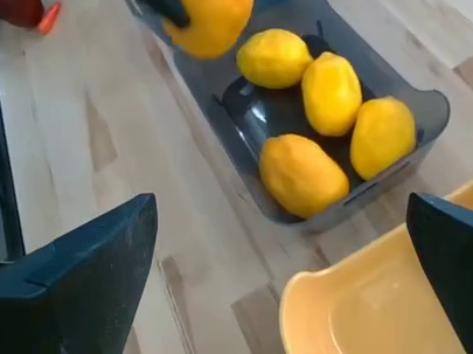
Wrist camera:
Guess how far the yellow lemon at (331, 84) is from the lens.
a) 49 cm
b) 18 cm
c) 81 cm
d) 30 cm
d)
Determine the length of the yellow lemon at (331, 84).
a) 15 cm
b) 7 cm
b)
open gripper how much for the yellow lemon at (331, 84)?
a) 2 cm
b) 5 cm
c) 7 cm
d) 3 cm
b)
